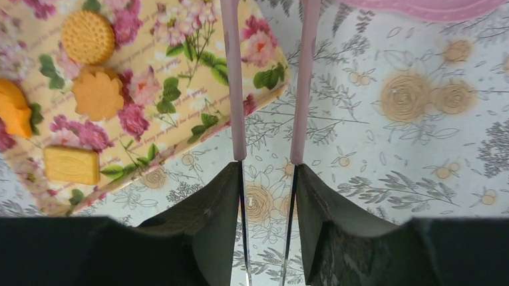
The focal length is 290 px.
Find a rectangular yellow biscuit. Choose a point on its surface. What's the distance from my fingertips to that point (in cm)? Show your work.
Where the fingertips would meet: pixel (267, 170), depth: about 14.9 cm
Rectangular yellow biscuit: pixel (72, 163), depth: about 28.7 cm
Forward = object depth - fingertip depth = 28.7 - 14.9 = 13.8 cm
Right of the fingertips: about -19.8 cm
Down from the fingertips: about 1.0 cm
Total distance = sqrt(forward^2 + right^2 + down^2) = sqrt(13.8^2 + (-19.8)^2 + 1.0^2) = 24.2 cm
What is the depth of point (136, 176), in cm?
27.8
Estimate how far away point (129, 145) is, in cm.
28.6
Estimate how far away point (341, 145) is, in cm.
26.6
